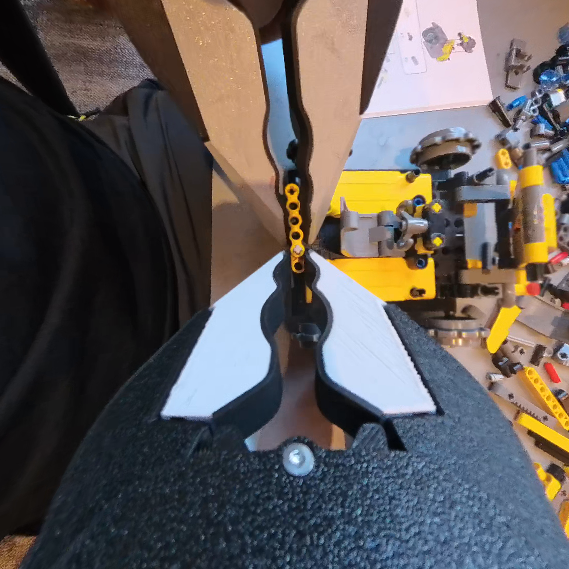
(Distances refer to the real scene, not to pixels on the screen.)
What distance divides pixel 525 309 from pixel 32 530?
0.437 metres

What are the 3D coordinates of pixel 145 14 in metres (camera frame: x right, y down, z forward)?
(-0.040, -0.079, 0.083)

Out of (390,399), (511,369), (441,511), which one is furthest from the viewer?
(511,369)

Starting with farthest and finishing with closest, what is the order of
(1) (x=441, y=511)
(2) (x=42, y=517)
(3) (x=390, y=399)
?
(2) (x=42, y=517), (3) (x=390, y=399), (1) (x=441, y=511)

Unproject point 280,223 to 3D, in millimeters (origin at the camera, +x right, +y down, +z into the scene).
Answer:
(-1, -29, 134)

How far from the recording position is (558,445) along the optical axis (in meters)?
0.189

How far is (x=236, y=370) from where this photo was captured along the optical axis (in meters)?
0.075

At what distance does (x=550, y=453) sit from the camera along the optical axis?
7.57 inches

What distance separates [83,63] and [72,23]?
0.123 meters

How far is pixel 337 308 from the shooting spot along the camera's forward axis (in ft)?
0.311

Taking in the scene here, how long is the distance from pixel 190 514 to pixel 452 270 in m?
0.164

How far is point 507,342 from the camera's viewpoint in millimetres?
189

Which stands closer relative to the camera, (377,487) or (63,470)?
(377,487)

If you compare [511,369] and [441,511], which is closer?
[441,511]

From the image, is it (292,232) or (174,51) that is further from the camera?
(292,232)

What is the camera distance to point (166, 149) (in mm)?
280

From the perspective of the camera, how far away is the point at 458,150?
0.155 m

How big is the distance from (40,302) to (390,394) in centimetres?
17.7

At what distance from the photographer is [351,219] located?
138 millimetres

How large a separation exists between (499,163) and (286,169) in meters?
0.166

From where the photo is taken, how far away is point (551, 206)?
12.0 centimetres

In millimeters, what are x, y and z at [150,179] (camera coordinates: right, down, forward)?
(-123, -98, 266)
